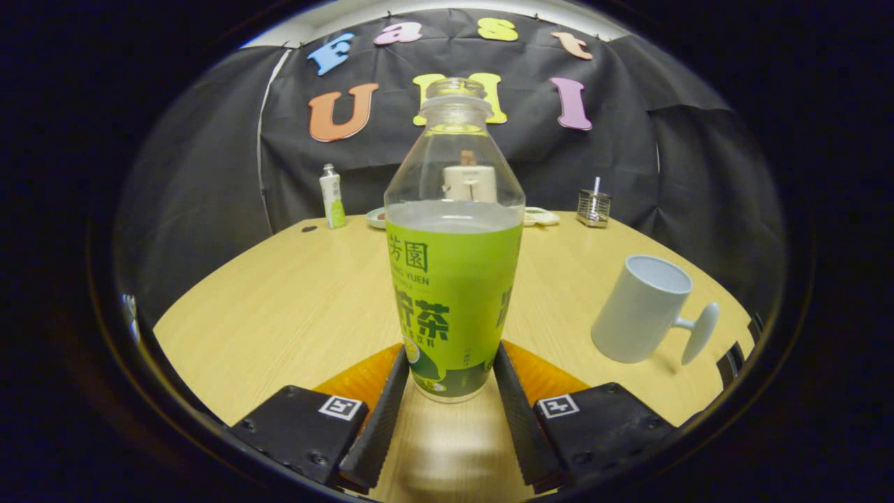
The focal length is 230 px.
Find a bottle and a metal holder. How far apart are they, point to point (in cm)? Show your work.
Bottle: at (455, 196), depth ≈ 7.6 cm
Metal holder: at (594, 203), depth ≈ 51.2 cm
Difference across the image ≈ 41.3 cm
Depth difference = 51.2 - 7.6 = 43.6 cm
Straight-line distance = sqrt(difference across the image^2 + depth difference^2) = sqrt(41.3^2 + 43.6^2) = 60.1 cm
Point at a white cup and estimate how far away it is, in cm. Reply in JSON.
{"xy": [638, 318], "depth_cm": 12.6}
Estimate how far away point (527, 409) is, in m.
0.07
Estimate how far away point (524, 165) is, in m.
0.72
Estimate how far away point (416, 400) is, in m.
0.13
